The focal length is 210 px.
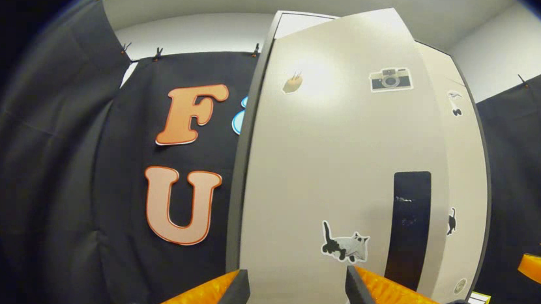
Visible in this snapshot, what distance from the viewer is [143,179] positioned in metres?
0.744

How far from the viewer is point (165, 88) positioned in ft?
2.915

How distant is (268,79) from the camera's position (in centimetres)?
34.7

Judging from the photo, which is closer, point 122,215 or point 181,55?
point 122,215

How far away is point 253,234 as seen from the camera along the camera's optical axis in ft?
0.852

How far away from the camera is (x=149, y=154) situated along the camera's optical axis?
0.776 meters

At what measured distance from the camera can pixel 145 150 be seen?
2.558 ft

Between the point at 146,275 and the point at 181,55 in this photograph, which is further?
the point at 181,55

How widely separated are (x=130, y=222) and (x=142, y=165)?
0.279 m

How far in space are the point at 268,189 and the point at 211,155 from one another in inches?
22.63

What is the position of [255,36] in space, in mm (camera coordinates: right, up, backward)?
(-111, 792, -1082)

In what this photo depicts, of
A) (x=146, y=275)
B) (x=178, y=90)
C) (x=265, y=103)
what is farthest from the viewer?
(x=178, y=90)

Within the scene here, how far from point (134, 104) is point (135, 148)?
26.0 centimetres

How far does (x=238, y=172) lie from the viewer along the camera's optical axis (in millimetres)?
296

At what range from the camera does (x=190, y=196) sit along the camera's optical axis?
0.739 metres

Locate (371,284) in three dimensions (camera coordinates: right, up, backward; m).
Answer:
(0.062, -0.094, -0.095)

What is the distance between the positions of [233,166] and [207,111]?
0.300 meters

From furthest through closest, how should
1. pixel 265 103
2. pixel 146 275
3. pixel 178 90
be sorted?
pixel 178 90, pixel 146 275, pixel 265 103

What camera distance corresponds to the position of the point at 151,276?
0.637 metres

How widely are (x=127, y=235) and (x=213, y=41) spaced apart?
1213 mm

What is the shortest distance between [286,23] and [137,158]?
78.1 cm

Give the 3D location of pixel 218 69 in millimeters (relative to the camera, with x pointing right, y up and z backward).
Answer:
(-267, 470, -956)
